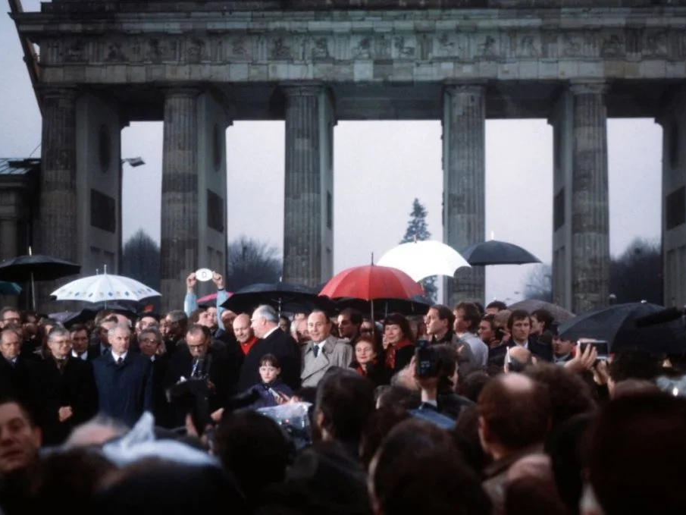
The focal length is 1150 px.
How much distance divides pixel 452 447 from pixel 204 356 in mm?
9533

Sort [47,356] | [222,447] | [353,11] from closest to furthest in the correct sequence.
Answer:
[222,447]
[47,356]
[353,11]

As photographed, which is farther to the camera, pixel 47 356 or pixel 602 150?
pixel 602 150

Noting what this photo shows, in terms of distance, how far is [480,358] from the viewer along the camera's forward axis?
13.5 m

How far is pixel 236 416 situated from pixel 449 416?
293 centimetres

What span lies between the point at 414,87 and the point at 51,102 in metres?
15.2

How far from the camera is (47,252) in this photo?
47.7 metres

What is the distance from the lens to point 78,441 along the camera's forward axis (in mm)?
3689

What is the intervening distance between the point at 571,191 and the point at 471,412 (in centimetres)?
4333

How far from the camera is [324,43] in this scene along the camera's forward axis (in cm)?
4757

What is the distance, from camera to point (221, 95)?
168ft

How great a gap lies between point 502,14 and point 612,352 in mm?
37152

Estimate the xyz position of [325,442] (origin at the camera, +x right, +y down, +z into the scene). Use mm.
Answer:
(-75, 793, 4942)

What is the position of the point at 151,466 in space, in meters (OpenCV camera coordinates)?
(-0.49, 0.53, 2.94)

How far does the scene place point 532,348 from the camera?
14.6m

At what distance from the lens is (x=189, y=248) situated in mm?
47572

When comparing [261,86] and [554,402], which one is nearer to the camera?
[554,402]

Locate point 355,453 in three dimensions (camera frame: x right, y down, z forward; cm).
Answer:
(7, 108, 635)

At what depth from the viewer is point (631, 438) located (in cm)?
272

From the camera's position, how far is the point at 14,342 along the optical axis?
486 inches

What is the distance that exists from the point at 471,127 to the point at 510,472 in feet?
144

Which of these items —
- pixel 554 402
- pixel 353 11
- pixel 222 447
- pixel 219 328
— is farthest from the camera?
pixel 353 11

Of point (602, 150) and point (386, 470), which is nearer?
point (386, 470)
